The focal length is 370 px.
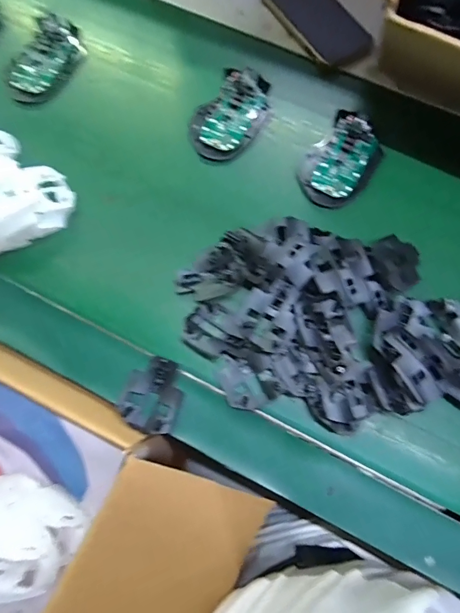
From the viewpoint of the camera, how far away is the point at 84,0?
46.4cm

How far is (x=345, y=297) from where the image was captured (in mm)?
339

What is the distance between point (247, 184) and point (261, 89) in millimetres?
118

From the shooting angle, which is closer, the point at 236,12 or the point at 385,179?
the point at 385,179

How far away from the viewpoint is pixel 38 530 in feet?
0.969

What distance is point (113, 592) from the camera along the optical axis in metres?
0.296

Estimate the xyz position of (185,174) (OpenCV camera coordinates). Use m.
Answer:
(-0.049, -0.146, 0.406)

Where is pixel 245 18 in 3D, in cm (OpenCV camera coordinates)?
(1.9, -36.1, 46.2)

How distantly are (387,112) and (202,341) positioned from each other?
35.7 cm

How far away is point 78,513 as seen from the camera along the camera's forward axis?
1.098ft

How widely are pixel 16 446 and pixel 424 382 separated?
0.380 metres

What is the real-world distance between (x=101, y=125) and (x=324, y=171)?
255 mm

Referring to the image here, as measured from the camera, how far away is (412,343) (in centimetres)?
32.2

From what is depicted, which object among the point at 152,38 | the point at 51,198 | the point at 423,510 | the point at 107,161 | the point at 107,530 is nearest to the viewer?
the point at 107,530

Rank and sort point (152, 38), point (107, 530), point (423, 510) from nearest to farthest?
1. point (107, 530)
2. point (423, 510)
3. point (152, 38)

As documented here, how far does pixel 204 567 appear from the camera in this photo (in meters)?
0.341

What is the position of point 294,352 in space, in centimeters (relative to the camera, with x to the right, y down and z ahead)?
(6.0, 4.3, 34.3)

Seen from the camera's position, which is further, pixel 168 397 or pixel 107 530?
pixel 168 397

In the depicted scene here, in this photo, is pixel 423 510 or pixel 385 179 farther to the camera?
pixel 385 179

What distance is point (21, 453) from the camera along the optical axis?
35.6 centimetres

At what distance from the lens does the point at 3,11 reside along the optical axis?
45.0cm

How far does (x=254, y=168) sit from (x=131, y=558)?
15.40 inches

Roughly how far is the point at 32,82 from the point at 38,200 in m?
0.169
